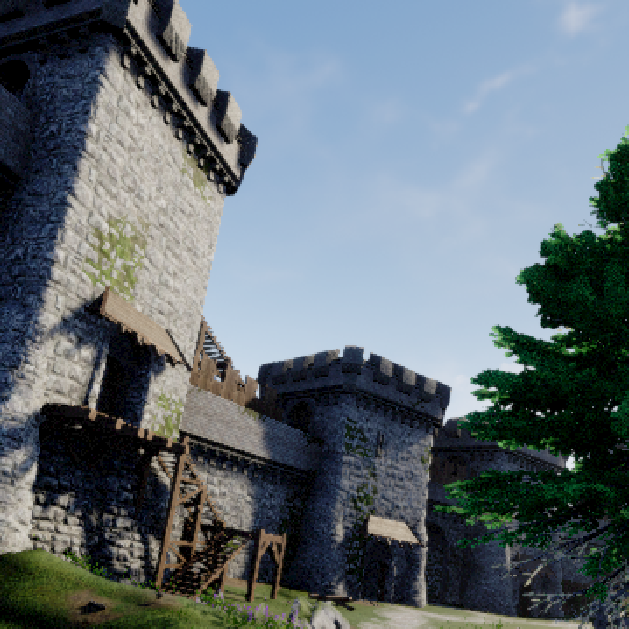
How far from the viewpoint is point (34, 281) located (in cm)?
1819

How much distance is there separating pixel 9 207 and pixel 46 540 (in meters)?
11.9

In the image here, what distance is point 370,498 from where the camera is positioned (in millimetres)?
39073

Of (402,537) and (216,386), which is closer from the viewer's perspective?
(216,386)

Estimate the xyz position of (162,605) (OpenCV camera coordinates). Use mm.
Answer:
(-3947, 7513, 13187)

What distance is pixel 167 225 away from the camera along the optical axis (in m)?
24.9

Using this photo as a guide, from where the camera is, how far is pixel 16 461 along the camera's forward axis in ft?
52.0

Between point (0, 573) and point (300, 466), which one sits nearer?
point (0, 573)

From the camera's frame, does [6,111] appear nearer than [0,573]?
No

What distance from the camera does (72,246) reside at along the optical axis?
19371mm

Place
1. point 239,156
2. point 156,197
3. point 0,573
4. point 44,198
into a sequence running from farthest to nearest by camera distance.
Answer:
point 239,156
point 156,197
point 44,198
point 0,573

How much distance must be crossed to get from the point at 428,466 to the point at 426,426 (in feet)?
10.4

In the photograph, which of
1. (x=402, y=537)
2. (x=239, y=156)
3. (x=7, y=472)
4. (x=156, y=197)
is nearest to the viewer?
(x=7, y=472)

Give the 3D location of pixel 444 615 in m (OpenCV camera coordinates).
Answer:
(8.67, 20.31, 36.06)

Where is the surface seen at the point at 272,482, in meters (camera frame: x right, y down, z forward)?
(-2.80, 10.99, 35.08)

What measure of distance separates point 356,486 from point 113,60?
29.0m

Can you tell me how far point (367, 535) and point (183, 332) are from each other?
20.3 metres

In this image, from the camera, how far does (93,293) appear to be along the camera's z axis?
20254mm

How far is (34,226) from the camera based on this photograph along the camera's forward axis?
19212 mm

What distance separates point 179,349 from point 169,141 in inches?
354

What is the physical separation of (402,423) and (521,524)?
1350 inches

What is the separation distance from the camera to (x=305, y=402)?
140ft

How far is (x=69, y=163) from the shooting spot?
19890 mm
